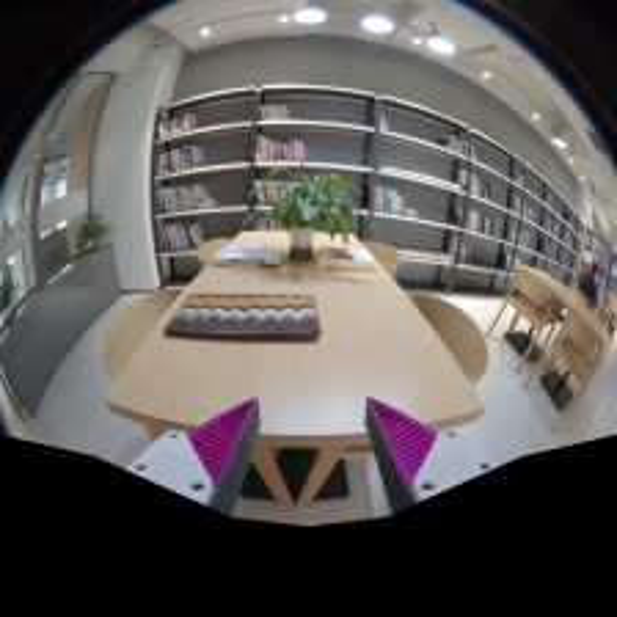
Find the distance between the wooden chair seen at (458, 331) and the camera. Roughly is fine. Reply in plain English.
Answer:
Roughly 636mm from the viewpoint.
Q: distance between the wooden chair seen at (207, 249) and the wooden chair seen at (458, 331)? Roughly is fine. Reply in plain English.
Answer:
Roughly 1221mm in a straight line.
